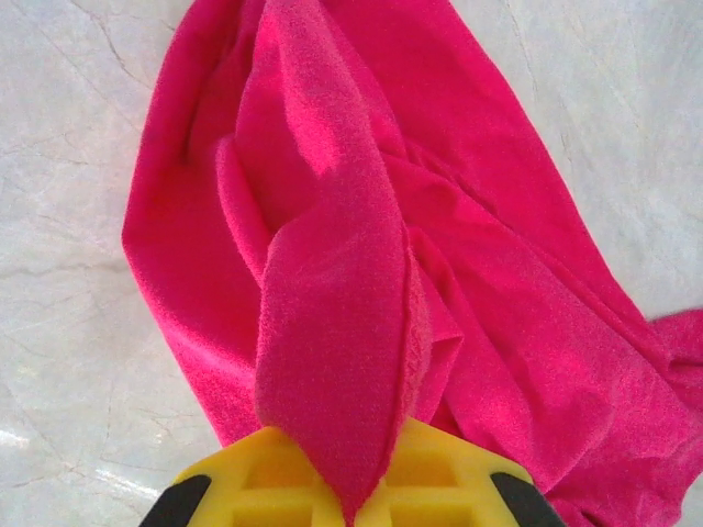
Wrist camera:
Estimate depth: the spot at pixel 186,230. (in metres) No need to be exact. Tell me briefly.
It's about 0.21 m away.

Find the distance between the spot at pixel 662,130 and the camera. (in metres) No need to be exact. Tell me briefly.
Close to 0.36 m.

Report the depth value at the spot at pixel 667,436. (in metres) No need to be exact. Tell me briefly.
The camera is 0.35 m from the spot at pixel 667,436.

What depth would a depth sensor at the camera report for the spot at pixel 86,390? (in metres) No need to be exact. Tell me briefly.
Estimated at 0.21 m.

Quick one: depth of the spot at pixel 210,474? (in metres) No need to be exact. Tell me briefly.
About 0.06 m.

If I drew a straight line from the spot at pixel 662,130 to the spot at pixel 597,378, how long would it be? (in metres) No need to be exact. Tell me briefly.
It's about 0.22 m.

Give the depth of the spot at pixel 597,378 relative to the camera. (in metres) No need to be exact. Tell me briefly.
The depth is 0.30 m.

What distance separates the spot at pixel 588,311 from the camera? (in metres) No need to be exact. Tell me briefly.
Depth: 0.31 m.

